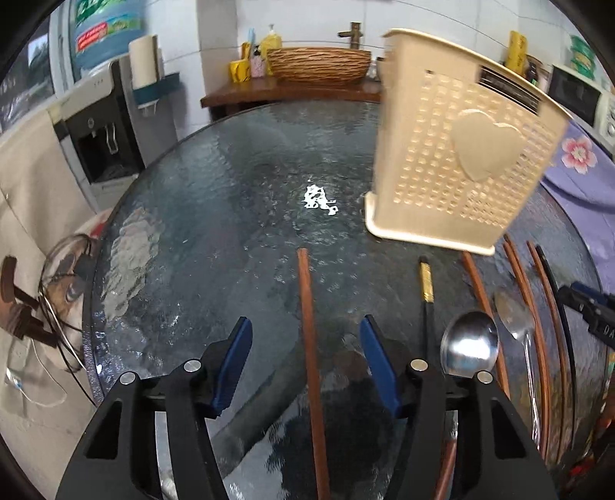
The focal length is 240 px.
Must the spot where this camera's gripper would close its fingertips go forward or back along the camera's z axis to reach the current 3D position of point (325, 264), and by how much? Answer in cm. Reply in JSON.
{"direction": "forward", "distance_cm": 4.2}

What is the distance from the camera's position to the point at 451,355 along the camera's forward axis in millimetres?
112

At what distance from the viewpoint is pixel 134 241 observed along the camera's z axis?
0.188 m

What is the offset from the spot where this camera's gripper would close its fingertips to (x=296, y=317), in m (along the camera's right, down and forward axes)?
(-0.006, 0.002, 0.015)

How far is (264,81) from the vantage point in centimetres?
72.1

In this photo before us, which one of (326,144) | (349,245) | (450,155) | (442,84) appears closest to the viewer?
(442,84)

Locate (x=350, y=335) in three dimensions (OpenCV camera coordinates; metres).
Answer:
(0.027, 0.047, 0.138)

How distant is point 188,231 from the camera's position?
195 mm

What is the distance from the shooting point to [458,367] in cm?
10.8

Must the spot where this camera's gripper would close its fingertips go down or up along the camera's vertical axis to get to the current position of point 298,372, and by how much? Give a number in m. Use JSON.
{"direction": "down", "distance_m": 0.030}

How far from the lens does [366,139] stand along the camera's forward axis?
326 mm

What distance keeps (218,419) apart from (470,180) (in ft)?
0.720

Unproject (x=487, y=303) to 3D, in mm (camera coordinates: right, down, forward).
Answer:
(139, 34, 140)

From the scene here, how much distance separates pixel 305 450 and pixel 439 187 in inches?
7.22

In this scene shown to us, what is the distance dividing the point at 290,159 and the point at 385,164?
0.161m

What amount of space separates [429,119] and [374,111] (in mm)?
433

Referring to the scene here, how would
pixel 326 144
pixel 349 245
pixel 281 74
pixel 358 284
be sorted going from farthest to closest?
pixel 281 74, pixel 326 144, pixel 349 245, pixel 358 284

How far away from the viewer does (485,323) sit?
0.111 meters

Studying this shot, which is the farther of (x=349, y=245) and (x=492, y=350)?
(x=349, y=245)

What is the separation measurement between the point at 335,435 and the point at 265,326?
0.079 meters

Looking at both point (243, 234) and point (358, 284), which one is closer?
point (358, 284)

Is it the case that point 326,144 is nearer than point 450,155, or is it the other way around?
point 450,155

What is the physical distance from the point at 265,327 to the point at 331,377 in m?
0.051

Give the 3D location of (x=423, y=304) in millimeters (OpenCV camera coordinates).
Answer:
(82, 32, 150)

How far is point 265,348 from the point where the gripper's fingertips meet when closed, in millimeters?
31

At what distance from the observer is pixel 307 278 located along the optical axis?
0.162m

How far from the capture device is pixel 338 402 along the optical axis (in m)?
0.112
